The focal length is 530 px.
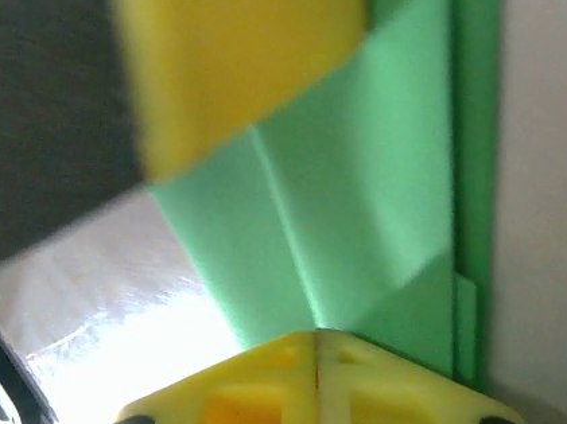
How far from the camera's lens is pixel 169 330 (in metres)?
0.157

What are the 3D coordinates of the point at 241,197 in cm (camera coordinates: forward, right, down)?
(11.3, -0.9, -0.3)

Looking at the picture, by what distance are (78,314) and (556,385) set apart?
6.96 inches

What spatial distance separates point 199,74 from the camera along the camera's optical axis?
5.7 centimetres

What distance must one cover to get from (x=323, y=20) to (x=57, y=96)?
0.116 ft

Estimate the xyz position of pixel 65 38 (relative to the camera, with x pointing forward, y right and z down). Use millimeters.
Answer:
(52, -22, -17)

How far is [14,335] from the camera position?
28.8 centimetres

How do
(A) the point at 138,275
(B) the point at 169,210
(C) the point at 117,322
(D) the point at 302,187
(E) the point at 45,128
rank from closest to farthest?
1. (E) the point at 45,128
2. (D) the point at 302,187
3. (B) the point at 169,210
4. (A) the point at 138,275
5. (C) the point at 117,322

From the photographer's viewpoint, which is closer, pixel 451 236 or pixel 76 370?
pixel 451 236

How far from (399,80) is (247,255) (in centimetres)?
5.7

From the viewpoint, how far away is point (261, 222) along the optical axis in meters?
0.111

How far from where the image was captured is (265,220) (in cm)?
10.9

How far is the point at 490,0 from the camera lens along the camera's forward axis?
6.4 cm

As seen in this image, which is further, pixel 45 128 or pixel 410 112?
pixel 410 112

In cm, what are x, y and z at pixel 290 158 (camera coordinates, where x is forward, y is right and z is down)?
(9.8, 0.1, -1.0)

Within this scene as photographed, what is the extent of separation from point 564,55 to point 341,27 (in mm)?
29

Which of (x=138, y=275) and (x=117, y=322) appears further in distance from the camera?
(x=117, y=322)

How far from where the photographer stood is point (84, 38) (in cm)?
5.2

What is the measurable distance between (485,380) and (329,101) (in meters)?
0.051

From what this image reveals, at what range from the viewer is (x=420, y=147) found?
0.076 metres

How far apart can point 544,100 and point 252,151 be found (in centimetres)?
5.7

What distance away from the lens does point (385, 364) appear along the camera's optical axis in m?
0.079

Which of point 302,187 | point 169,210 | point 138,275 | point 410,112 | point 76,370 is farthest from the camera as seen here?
point 76,370
